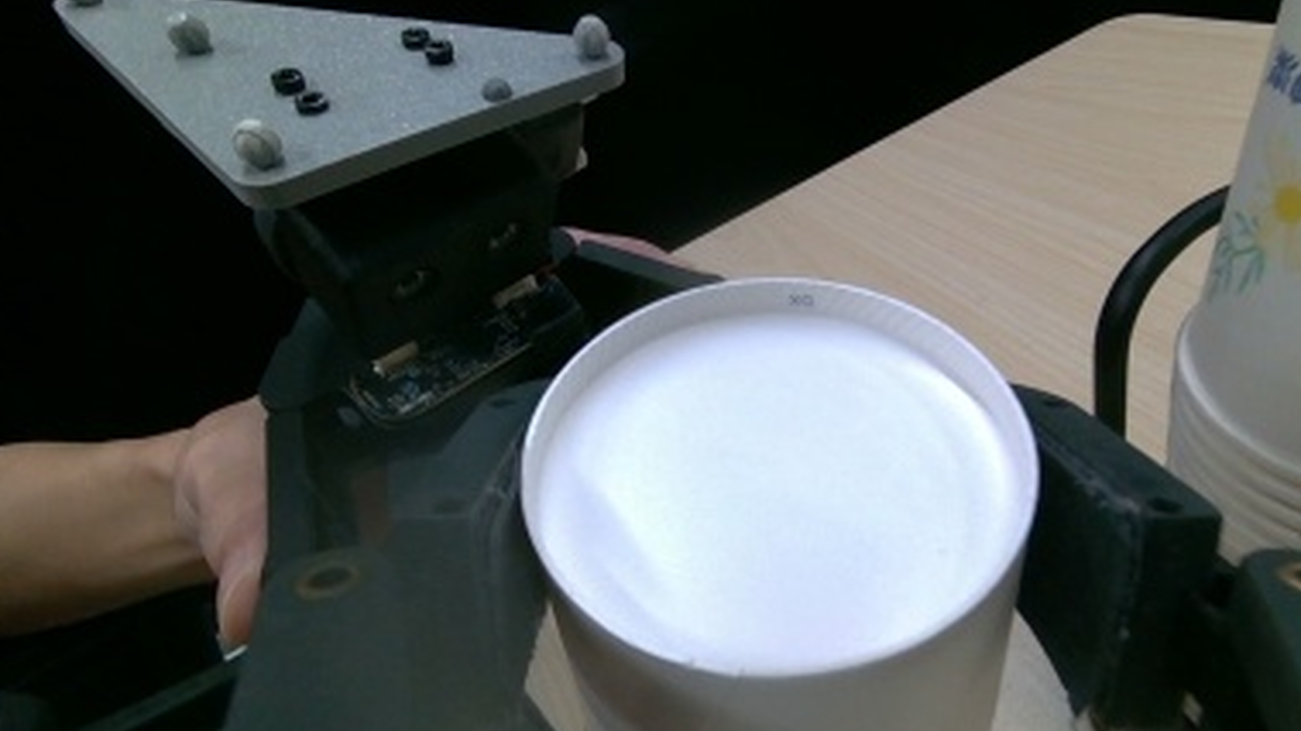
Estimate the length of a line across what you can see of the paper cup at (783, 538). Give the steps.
Actual size: about 4.6 cm
Opposite edges: (533, 538), (1024, 538)
Apparent size = 1024 - 533 = 491 px
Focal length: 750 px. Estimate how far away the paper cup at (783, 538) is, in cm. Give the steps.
Depth = focal length * actual size / apparent size = 750 * 4.6 / 491 = 7.0 cm
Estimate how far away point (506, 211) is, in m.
0.136
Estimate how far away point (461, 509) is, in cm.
6.8
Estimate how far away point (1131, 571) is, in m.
0.069
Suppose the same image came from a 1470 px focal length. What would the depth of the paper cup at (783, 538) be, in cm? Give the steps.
Depth = focal length * actual size / apparent size = 1470 * 4.6 / 491 = 13.8 cm
